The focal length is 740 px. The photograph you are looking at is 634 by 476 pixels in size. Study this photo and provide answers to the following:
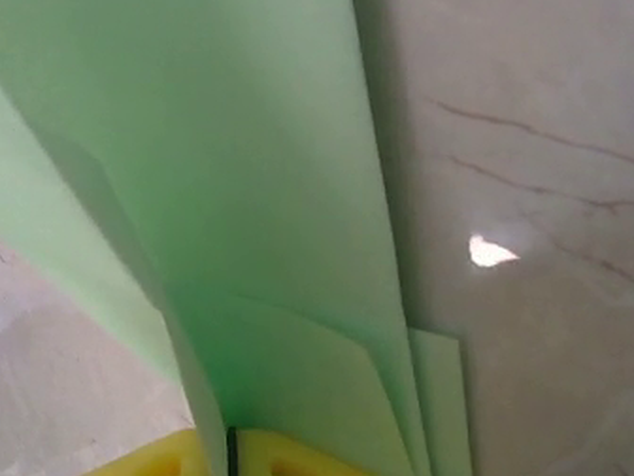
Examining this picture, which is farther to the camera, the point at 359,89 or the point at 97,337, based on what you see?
the point at 97,337

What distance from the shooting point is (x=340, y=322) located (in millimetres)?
75

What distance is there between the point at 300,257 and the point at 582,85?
0.032 meters

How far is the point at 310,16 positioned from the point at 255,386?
0.043 meters

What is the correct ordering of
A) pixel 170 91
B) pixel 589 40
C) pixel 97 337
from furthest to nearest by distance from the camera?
pixel 97 337 > pixel 170 91 > pixel 589 40

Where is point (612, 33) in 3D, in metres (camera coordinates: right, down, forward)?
(0.020, -0.014, 0.052)

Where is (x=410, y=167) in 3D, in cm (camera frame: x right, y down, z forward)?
(0.8, -0.6, 6.8)

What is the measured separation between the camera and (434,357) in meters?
0.071

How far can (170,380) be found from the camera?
0.114 m

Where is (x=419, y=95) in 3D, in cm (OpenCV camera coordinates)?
(0.9, -1.2, 6.5)

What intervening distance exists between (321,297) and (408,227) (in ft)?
0.038

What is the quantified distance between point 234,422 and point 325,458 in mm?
14

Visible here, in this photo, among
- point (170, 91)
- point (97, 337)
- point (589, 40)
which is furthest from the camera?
point (97, 337)

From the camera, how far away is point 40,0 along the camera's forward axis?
84 mm

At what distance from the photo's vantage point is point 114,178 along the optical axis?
8.8 cm

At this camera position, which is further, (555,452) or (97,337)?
(97,337)

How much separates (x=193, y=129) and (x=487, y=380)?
38mm

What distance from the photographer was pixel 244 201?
0.252ft

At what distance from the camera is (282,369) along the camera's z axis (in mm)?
82

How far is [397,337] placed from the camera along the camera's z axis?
0.071 meters

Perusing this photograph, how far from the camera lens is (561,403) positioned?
6.4cm

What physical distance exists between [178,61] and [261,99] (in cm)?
1.1

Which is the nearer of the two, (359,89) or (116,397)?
(359,89)
